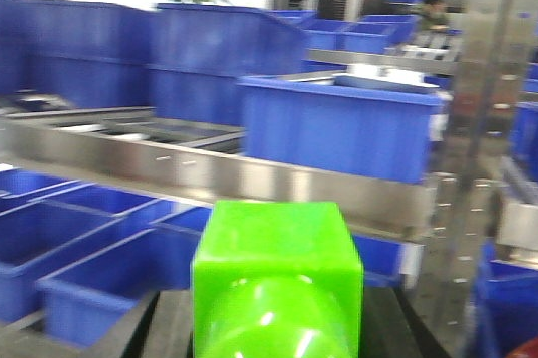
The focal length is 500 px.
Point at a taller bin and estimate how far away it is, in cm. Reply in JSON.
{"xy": [337, 127], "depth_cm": 88.8}
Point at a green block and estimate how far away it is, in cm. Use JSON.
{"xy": [277, 264], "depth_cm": 9.1}
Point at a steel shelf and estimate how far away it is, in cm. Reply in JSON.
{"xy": [208, 172], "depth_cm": 95.3}
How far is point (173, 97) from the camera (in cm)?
150.6
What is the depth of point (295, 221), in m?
0.110
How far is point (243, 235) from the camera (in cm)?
10.1
